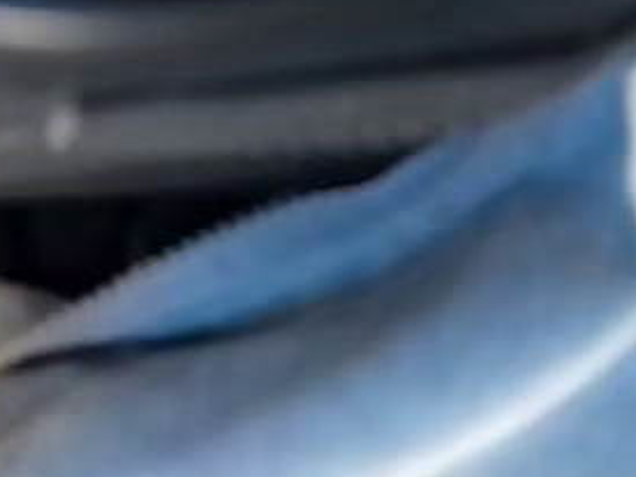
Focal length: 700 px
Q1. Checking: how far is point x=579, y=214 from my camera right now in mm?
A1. The depth is 112 mm.

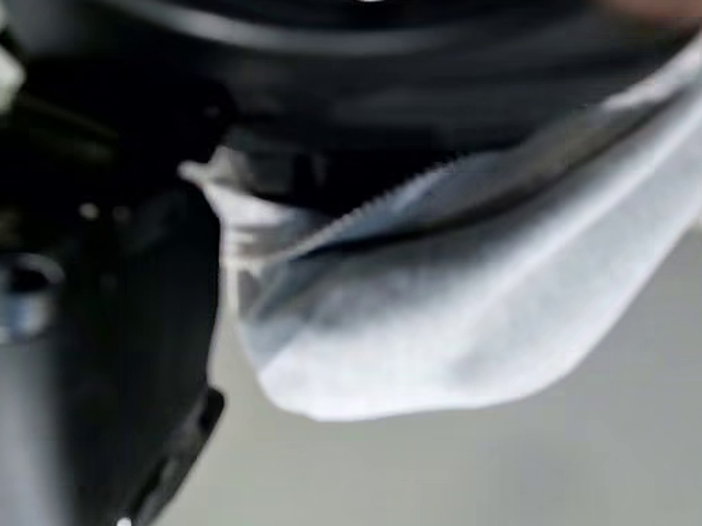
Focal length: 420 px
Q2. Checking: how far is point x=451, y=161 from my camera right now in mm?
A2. The depth is 77 mm.

